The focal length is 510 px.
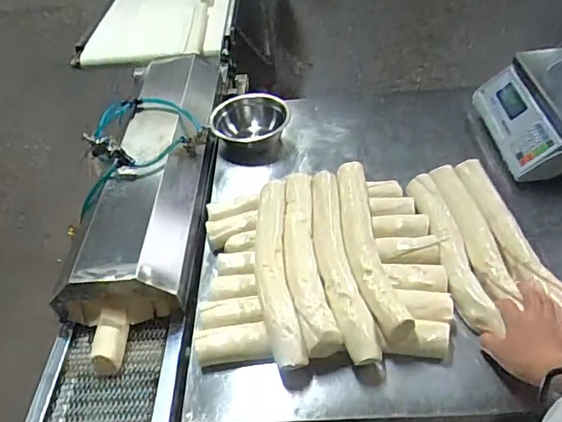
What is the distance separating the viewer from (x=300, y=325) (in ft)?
2.302

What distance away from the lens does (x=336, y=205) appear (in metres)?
0.873

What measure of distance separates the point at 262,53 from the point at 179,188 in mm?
1687

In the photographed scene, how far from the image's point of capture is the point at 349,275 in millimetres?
750

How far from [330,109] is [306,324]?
0.690m

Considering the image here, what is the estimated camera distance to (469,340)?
2.494 feet

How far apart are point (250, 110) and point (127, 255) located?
19.61 inches

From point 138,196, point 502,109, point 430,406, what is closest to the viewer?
point 430,406

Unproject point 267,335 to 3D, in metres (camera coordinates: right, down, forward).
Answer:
(-0.019, 0.174, 0.712)

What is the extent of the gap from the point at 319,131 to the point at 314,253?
1.419ft

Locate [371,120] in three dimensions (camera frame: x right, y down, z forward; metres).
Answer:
(0.204, -0.204, 1.143)

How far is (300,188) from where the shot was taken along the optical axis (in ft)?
2.959

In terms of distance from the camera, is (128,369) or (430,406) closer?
(430,406)

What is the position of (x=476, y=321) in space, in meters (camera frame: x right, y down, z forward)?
(0.278, 0.157, 0.724)

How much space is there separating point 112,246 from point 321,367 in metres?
0.377

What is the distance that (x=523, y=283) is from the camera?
2.427ft

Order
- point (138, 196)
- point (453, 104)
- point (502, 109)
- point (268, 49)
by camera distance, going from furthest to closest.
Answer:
point (268, 49) > point (453, 104) > point (502, 109) > point (138, 196)

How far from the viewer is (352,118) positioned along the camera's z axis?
1185 millimetres

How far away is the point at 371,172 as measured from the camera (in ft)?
3.341

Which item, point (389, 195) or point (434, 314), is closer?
point (434, 314)

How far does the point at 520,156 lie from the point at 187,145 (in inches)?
24.73

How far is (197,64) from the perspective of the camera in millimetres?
1260

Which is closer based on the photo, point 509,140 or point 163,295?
point 163,295
